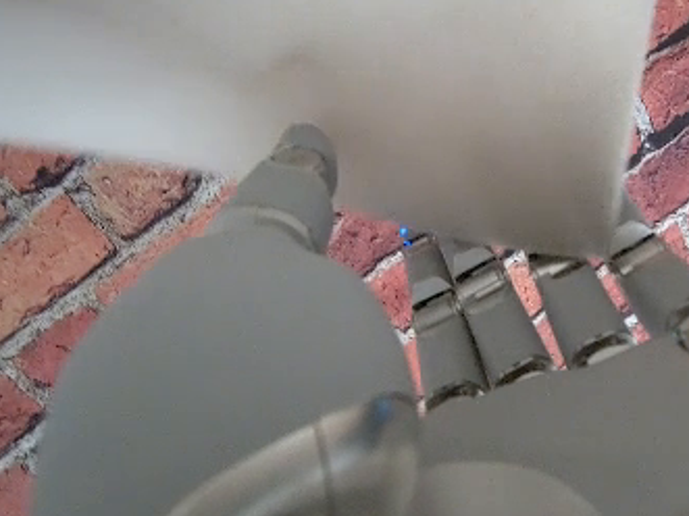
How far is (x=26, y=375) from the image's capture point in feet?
1.624

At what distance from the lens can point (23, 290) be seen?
46.9 centimetres

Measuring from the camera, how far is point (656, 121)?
14.55 inches

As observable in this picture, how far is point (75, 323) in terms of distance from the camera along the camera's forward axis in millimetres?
474

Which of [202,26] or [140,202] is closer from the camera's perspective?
[202,26]

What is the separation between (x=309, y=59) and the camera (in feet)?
0.446

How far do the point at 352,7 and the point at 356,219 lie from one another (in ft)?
0.973

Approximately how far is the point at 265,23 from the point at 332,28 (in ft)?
0.063

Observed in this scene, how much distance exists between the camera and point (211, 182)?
426mm

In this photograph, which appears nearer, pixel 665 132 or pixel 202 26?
pixel 202 26

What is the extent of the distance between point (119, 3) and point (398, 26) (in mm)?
78

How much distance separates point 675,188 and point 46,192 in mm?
548

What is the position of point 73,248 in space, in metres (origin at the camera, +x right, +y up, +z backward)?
(-0.215, 0.007, -0.454)

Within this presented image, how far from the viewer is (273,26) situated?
13.6 cm

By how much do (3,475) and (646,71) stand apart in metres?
0.686

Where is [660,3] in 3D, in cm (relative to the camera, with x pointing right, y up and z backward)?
(27.2, 20.5, -34.7)

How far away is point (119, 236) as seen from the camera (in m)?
0.447

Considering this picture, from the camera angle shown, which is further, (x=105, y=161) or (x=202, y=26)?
(x=105, y=161)

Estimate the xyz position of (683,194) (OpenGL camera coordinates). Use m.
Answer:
(0.327, 0.057, -0.384)

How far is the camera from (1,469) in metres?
0.525

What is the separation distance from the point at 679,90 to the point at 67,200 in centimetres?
53.2
